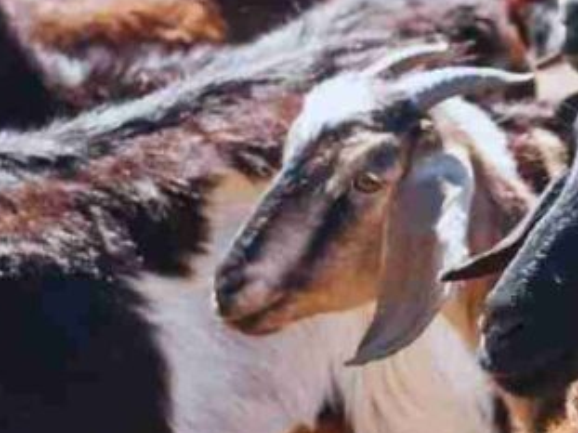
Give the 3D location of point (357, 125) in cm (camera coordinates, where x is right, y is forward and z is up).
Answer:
(15, 524, 19)

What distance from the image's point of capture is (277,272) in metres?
5.18

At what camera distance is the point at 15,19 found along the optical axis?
7.29 meters

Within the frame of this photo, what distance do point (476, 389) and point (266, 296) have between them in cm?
59

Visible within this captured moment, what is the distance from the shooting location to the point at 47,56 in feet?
24.2

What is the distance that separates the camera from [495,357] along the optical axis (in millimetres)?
3924

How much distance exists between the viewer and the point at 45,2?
8.10m

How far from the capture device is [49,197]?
213 inches

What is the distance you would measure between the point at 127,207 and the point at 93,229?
10 centimetres

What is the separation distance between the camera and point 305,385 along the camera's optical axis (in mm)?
5487

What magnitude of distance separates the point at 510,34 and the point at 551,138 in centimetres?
158

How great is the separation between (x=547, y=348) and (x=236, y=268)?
139cm

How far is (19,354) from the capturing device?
5.26 meters

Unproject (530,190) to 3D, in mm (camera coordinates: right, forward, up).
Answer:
(543, 5484, 58)

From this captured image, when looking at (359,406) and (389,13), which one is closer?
(359,406)

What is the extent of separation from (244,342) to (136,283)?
0.90 feet

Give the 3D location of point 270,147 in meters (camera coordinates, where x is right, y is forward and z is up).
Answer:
(-0.04, 5.50, 0.15)

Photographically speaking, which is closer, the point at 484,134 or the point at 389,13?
the point at 484,134

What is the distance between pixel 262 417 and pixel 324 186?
574 millimetres

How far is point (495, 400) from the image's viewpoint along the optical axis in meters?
5.49
